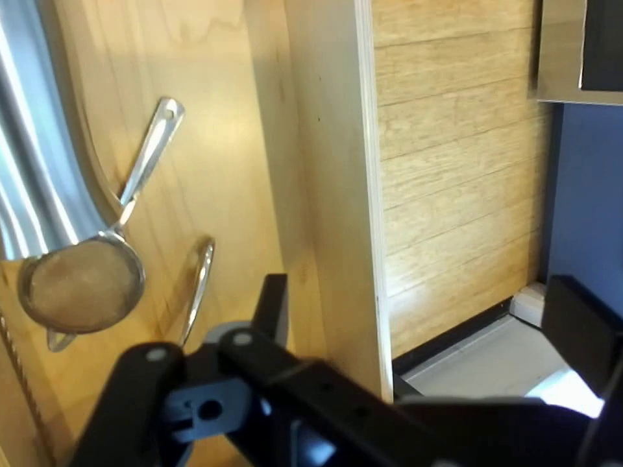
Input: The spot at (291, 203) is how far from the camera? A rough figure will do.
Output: Approx. 401 mm
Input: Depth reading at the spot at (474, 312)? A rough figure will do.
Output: Approx. 1688 mm
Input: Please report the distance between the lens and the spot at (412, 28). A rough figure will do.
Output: Approx. 1161 mm
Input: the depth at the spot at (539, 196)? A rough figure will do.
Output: Approx. 1671 mm
